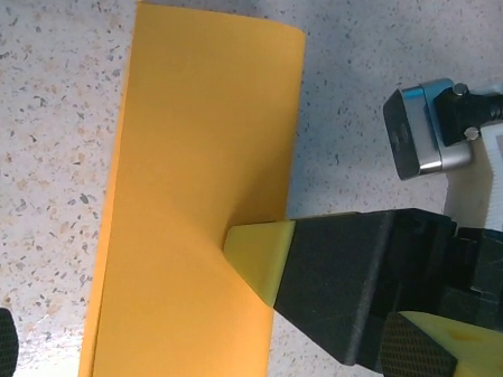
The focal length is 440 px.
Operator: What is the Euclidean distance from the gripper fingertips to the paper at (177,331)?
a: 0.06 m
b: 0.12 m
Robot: b
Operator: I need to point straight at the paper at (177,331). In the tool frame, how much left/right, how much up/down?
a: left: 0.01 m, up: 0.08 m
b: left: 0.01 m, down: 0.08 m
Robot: b
